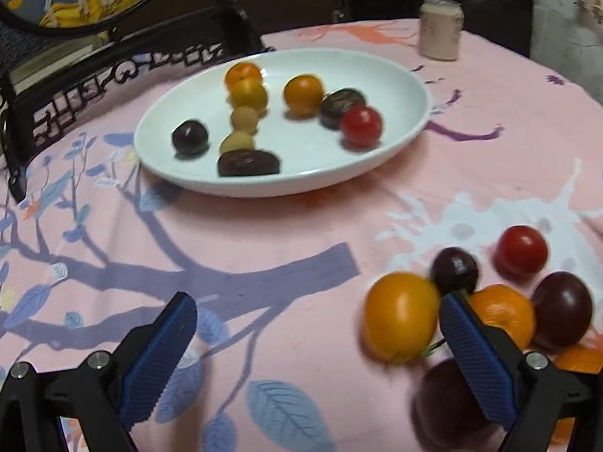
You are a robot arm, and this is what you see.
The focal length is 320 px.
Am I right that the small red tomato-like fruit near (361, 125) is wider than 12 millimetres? Yes.
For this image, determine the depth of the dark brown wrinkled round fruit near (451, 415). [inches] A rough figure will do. It's roughly 3 inches from the lens.
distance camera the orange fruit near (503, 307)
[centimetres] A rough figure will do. It's 12 centimetres away.
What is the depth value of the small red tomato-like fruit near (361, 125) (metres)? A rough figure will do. Estimated at 0.22 metres.
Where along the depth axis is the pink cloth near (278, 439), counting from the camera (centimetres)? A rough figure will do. Looks like 11 centimetres.
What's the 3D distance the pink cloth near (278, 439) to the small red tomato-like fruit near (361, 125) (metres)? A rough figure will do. About 0.20 metres, straight-line.
